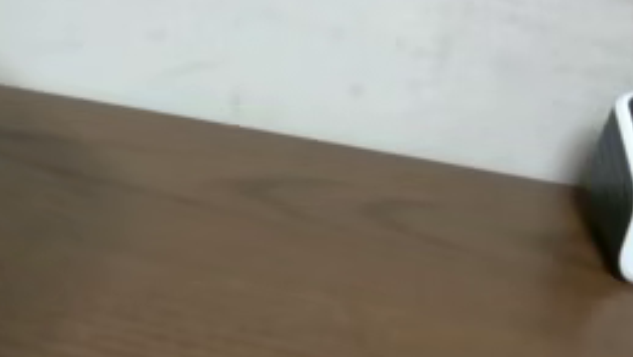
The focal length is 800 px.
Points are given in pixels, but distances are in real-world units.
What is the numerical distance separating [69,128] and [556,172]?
35.9 cm

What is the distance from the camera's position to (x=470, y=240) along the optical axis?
0.510 meters

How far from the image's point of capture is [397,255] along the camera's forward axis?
0.477m

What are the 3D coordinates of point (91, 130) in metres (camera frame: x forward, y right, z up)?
(0.551, -0.158, 0.033)

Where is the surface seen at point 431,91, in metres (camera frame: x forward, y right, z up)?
(0.591, 0.081, 0.061)

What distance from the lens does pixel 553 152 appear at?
0.609m

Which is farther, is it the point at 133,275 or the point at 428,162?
the point at 428,162

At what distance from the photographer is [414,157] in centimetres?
60.8

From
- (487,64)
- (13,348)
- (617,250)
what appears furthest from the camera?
(487,64)

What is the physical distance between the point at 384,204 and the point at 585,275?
5.16 inches

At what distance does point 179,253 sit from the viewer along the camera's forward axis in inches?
17.13

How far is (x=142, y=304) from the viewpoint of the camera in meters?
0.388

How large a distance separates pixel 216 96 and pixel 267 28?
0.211 feet

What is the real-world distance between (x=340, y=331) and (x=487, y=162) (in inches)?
10.18

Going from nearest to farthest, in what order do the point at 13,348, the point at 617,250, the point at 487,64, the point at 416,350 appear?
1. the point at 13,348
2. the point at 416,350
3. the point at 617,250
4. the point at 487,64

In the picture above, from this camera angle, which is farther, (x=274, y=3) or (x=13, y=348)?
(x=274, y=3)

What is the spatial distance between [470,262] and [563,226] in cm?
10.2

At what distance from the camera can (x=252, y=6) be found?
1.872 feet

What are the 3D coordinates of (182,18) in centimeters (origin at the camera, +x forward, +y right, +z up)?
(57.7, -9.7, 11.4)

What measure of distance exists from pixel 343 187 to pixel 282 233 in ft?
0.272

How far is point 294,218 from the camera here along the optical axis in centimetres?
49.3

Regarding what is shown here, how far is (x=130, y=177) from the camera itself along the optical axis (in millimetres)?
500

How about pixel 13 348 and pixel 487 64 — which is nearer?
pixel 13 348
